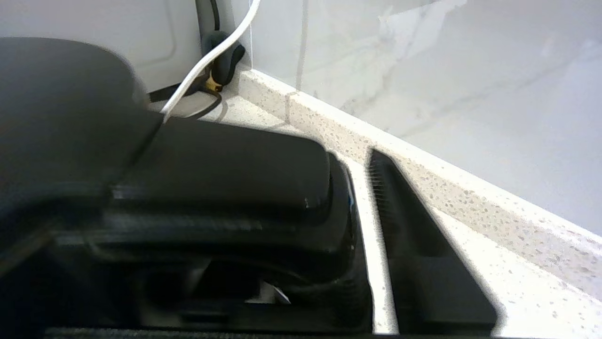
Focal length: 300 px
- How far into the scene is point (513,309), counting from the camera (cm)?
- 24.0cm
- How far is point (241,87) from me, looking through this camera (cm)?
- 45.7cm
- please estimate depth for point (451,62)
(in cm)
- 27.0cm
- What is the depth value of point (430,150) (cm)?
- 31.8cm
